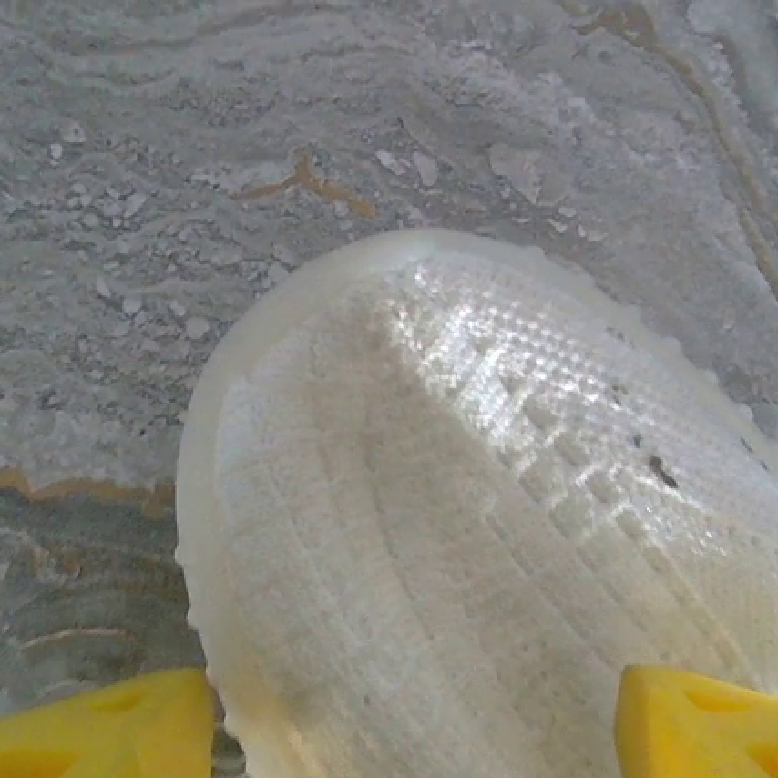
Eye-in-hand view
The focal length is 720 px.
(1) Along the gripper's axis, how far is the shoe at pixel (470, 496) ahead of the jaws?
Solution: 0.008 meters
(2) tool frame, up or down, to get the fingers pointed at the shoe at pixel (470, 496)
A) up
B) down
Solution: A)
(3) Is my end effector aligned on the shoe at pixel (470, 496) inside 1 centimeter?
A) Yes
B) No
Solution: B)
